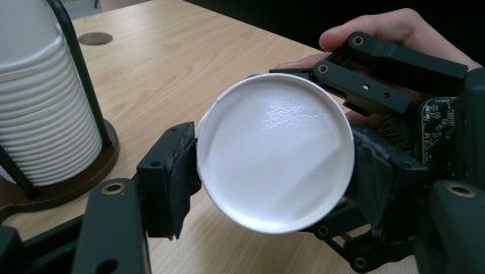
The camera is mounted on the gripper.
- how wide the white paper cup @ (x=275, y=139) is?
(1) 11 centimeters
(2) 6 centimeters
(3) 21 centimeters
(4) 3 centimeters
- (2)
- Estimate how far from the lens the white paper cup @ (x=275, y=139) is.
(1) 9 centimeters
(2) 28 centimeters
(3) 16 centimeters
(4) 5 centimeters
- (1)
